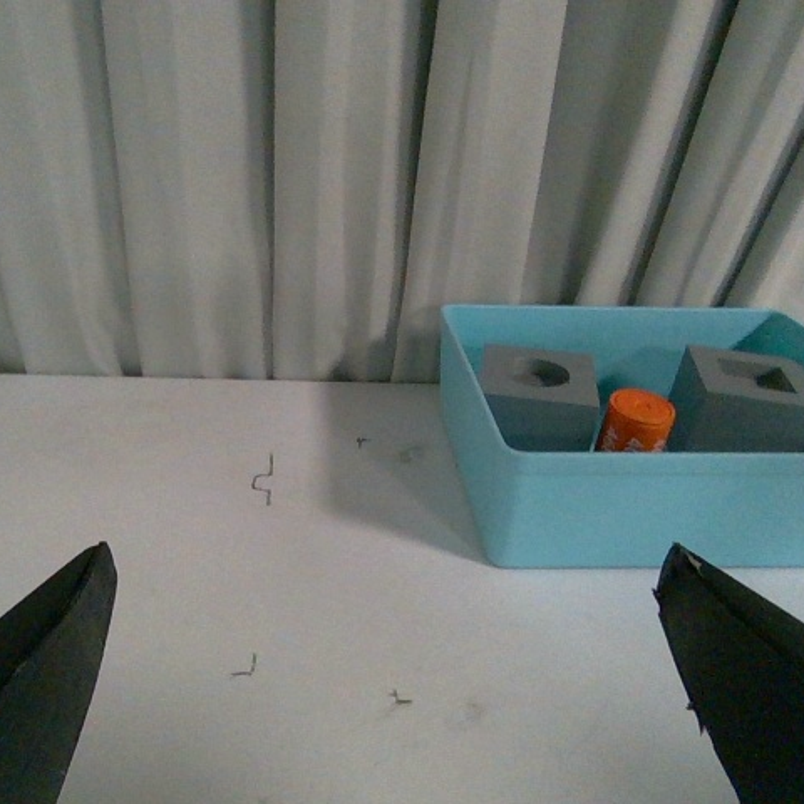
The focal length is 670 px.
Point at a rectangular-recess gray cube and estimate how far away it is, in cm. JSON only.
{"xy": [541, 394], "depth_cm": 49.8}
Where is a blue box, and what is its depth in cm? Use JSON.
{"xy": [550, 510], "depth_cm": 42.6}
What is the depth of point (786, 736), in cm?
7.6
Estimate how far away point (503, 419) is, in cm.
50.8
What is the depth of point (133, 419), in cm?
61.6
